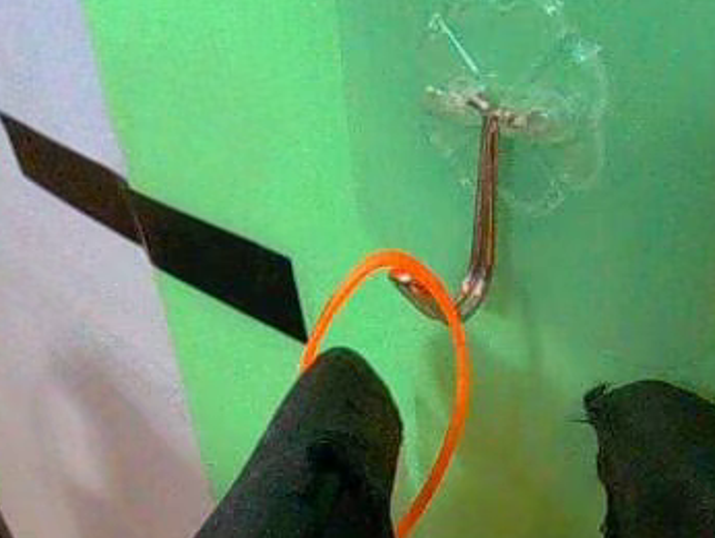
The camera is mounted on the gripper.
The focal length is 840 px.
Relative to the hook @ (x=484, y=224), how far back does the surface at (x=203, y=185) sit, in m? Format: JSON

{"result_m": 0.052}

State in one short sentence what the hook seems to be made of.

It seems to be made of shiny metal.

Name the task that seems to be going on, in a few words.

Hanging an orange loop on a hook, or taking it off.

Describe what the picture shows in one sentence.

Two dark gripper fingers are in front of a green surface where a metal hook is fixed on a clear backing, with an orange loop at the hook and a black strip to the left.

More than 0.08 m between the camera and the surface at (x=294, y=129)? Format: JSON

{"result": true}

